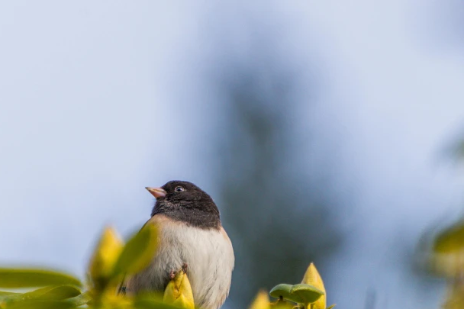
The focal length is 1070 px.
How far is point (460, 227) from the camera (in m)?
0.529
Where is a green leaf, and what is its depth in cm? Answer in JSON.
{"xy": [2, 278], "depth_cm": 56.5}
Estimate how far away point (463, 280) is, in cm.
52.5
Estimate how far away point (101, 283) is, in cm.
57.8
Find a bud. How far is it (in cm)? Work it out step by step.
Location: (104, 256)
Opposite edges: (95, 286), (114, 229)
Span in pixels = √((114 - 95)² + (286 - 229)²) = 60 px
Physical span ≈ 3.3 cm
Distance from the camera = focal length · physical span / span in pixels = 1070 · 3.3 / 60 = 58.9 cm
